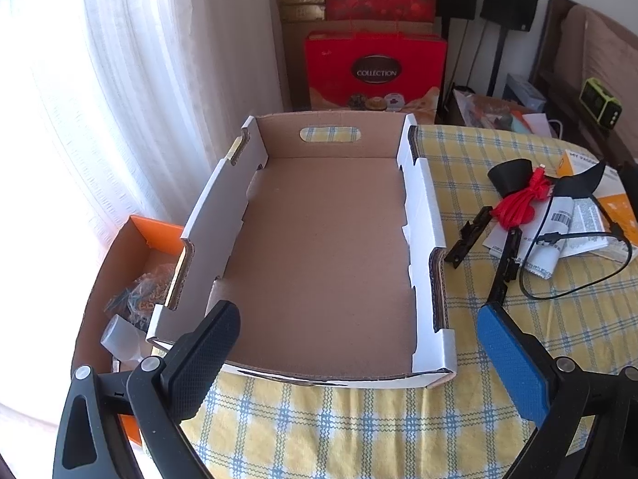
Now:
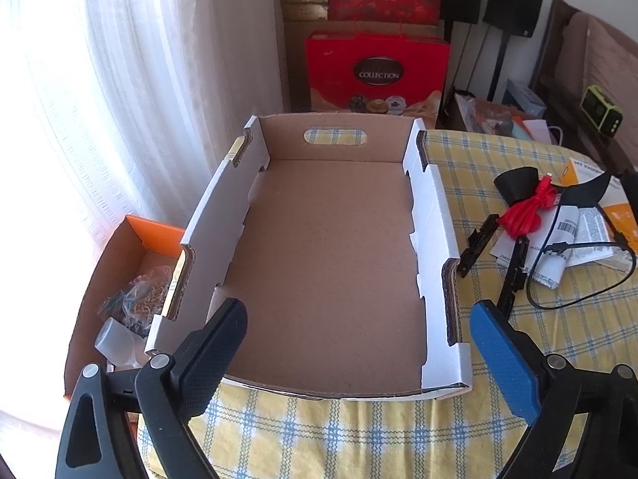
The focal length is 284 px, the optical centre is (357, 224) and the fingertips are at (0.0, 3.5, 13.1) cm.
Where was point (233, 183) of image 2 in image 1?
[232, 181]
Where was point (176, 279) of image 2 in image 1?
[177, 273]
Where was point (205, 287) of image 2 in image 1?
[205, 280]
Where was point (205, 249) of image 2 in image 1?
[204, 244]
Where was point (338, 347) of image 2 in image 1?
[331, 335]
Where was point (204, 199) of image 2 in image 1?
[202, 196]
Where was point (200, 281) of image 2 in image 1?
[200, 274]
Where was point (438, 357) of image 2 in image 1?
[425, 344]
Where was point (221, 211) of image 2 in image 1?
[220, 208]
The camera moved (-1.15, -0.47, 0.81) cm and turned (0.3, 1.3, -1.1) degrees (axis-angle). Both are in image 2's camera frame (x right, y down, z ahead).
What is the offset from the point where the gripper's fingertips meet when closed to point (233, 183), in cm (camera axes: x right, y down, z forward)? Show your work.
Match in image 1: (232, 181)
Lens distortion: small
With the camera's turn undone = (232, 181) rotated by (-0.3, -1.3, 1.1) degrees = (225, 180)
Disparity in x = 225 - 233 = -8 px, too small to triangulate
Depth by eye ~ 23.5 cm
Right of the camera ~ -11.1 cm
Down from the camera ~ -3.7 cm
Offset = (right, down, depth) - fingertips = (-11.1, -3.7, 23.5) - (0.0, 3.5, 13.1) = (-11.1, -7.2, 10.4) cm
Would the fingertips close on that exact spot? no
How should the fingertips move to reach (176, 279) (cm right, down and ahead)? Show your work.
Match in image 1: (177, 273)
Lens distortion: too large to triangulate
Depth by eye ~ 16.1 cm
Right of the camera ~ -12.3 cm
Down from the camera ~ 3.7 cm
Offset = (right, down, depth) - fingertips = (-12.3, 3.7, 16.1) - (0.0, 3.5, 13.1) = (-12.3, 0.2, 3.0) cm
Would the fingertips close on that exact spot? no
